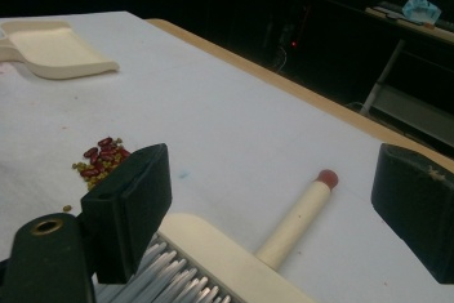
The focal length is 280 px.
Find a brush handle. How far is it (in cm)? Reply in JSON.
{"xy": [277, 246], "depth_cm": 21.1}
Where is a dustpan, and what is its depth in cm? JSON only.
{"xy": [41, 44], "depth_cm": 42.1}
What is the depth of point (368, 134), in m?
0.43
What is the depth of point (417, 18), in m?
1.11
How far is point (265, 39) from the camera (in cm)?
172.8
